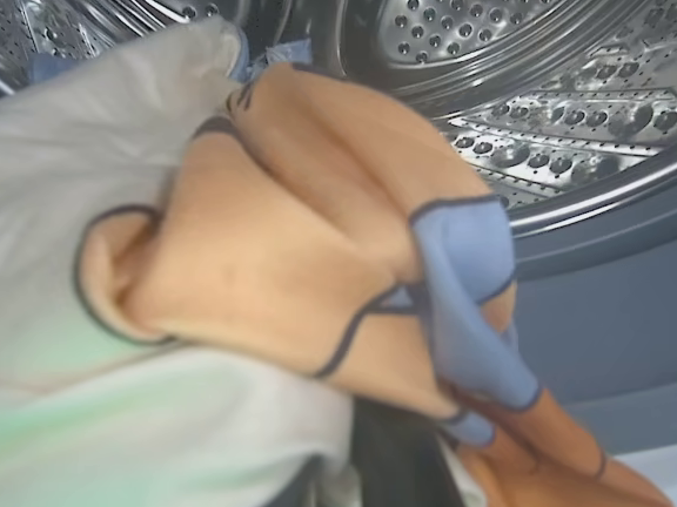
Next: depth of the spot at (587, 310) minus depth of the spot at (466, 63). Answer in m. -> -0.294
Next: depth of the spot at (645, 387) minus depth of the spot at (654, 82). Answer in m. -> -0.218
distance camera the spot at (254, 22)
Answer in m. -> 0.431
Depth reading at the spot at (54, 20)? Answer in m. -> 0.389
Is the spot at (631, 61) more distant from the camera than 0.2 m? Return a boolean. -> true
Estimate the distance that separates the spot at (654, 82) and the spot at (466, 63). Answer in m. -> 0.147
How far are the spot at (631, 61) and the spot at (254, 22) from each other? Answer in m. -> 0.278
